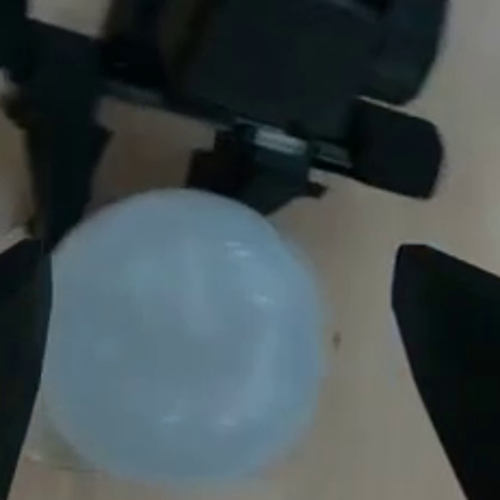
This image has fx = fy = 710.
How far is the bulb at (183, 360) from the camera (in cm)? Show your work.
Physical size ≈ 6.7 cm
Endpoints: (173, 483), (199, 192)
Apparent size = √((199 − 173)² + (483 − 192)²) = 292 px
Distance from the camera = focal length × physical size / apparent size = 710 × 6.7 / 292 = 16.3 cm
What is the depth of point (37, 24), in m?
0.217
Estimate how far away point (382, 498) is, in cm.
29.1
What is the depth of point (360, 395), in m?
0.300
